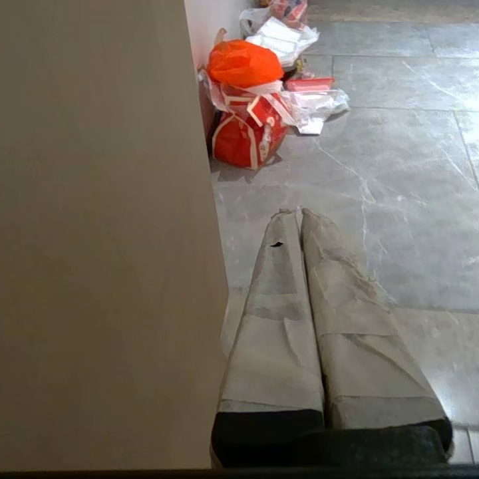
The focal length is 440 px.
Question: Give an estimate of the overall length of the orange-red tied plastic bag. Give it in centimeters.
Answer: 19.5 centimetres

